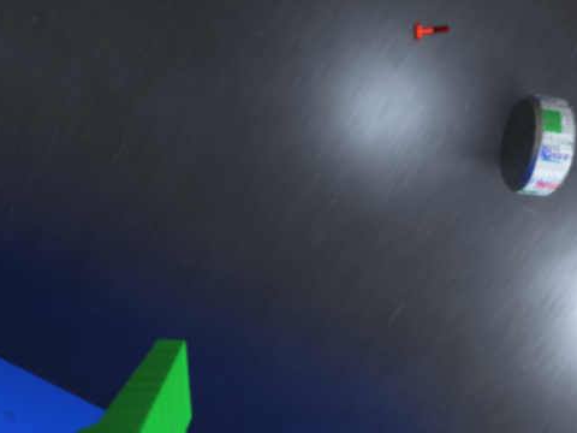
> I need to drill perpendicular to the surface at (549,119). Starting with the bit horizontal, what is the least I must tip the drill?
55 degrees
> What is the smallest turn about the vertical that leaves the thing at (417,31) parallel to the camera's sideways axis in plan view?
7 degrees
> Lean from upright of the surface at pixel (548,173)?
62 degrees
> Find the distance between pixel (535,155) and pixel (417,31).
149 mm
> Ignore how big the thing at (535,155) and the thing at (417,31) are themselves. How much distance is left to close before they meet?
88 mm
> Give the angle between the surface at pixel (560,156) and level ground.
6 degrees
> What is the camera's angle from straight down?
13 degrees
